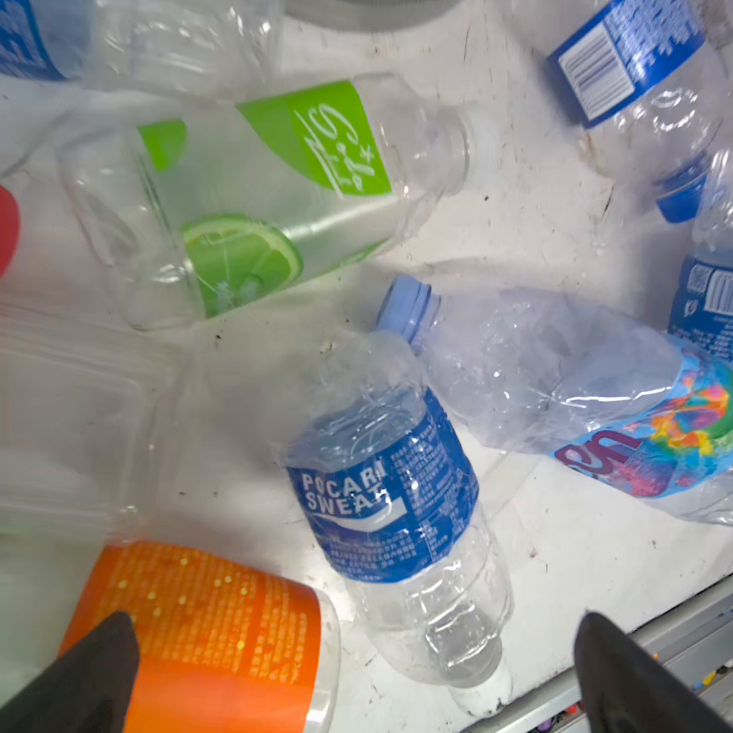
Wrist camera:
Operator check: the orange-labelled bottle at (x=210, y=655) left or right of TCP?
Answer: left
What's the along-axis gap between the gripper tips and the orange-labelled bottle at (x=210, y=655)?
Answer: 0.028 metres
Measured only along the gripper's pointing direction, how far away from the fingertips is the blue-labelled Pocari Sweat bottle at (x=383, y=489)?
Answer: 0.057 metres
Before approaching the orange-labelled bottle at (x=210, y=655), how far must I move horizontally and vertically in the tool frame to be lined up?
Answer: 0.045 metres left and 0.044 metres down
